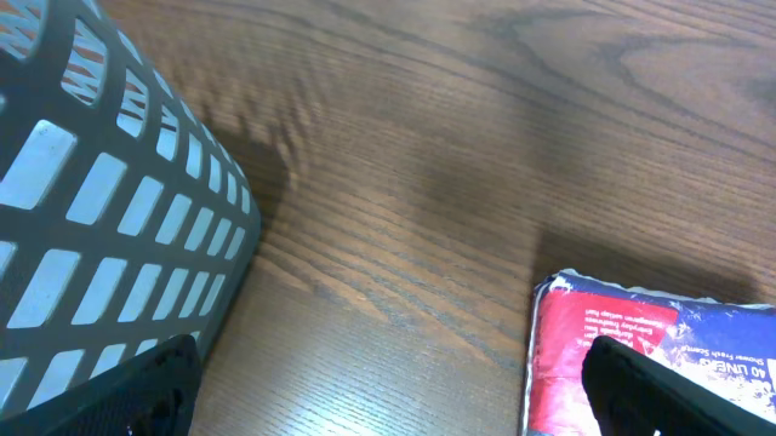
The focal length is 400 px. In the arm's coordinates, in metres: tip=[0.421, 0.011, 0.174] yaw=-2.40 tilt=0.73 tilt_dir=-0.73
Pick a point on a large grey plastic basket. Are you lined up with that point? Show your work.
Large grey plastic basket: at (130, 213)
Going straight down, the gripper lands at: (410, 338)
Gap right in the image ≈ -0.104 m
Gap up in the image ≈ 0.048 m
Image right, in the arm's axes = (cos(yaw), sin(yaw)) = (cos(-2.40), sin(-2.40)) = (-0.737, -0.675)
Image up, in the arm's axes = (-sin(yaw), cos(yaw)) = (0.675, -0.737)
Move = gap right × image right + gap up × image up = -0.104 × (-0.737, -0.675) + 0.048 × (0.675, -0.737) = (0.109, 0.035) m
Goal = tip + move = (0.421, 0.011) + (0.109, 0.035) = (0.530, 0.046) m
Length of the move = √(0.109² + 0.035²) = 0.114 m
Lined up (within 0.02 m)? 0.114 ≥ 0.02, so no
